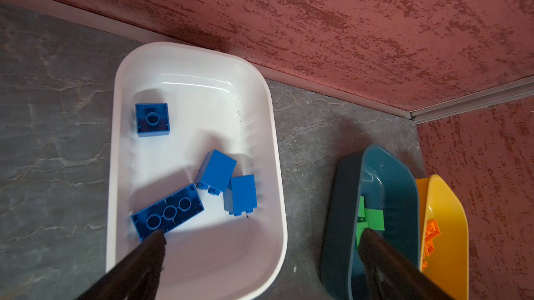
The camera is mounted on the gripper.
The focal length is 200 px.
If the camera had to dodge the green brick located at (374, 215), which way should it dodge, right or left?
left
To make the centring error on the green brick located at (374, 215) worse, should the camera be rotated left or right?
left
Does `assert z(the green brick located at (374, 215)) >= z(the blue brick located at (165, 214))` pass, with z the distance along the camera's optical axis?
yes
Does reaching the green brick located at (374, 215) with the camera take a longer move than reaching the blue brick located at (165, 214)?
yes
